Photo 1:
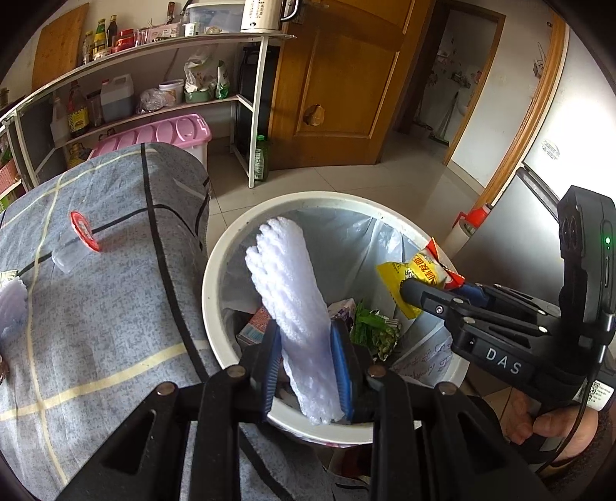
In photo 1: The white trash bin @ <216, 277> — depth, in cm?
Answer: Roughly 16.6 cm
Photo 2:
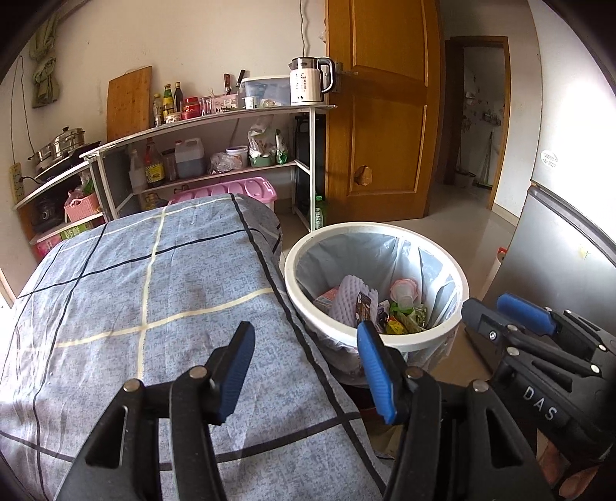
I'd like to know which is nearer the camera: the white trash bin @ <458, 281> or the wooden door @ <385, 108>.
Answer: The white trash bin
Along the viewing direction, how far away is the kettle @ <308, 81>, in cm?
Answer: Roughly 76.3 cm
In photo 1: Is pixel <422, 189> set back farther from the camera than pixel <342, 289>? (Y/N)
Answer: Y
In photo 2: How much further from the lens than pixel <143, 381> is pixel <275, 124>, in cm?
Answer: Roughly 104.9 cm
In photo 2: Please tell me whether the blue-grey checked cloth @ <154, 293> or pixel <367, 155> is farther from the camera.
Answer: Pixel <367, 155>
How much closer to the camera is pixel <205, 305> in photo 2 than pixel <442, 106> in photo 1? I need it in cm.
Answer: 200.4 cm
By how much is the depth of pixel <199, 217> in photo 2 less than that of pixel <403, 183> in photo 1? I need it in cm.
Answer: 101.2 cm
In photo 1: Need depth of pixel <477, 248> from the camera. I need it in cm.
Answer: Roughly 53.9 cm
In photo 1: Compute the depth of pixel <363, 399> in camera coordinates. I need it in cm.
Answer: Roughly 6.7 cm
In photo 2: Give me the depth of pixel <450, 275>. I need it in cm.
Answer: Roughly 28.7 cm
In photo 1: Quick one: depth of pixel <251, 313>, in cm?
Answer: Roughly 22.4 cm
